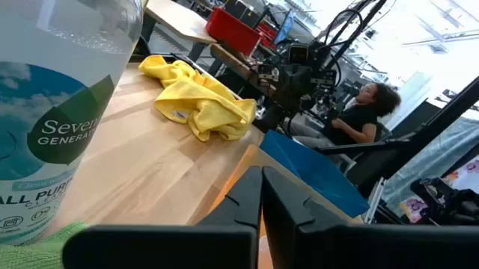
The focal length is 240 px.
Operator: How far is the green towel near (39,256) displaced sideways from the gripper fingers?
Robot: 15.1 centimeters to the left to line up with the green towel near (39,256).
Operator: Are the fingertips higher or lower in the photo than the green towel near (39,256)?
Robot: The fingertips are higher in the photo.
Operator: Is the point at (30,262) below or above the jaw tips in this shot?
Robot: The point at (30,262) appears below the jaw tips in the shot.
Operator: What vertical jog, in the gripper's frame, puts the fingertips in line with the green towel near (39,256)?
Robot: That's 8.1 centimeters down, gripper frame.
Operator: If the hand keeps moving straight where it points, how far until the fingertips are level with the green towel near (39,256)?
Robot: I'd say 3.2 centimeters.
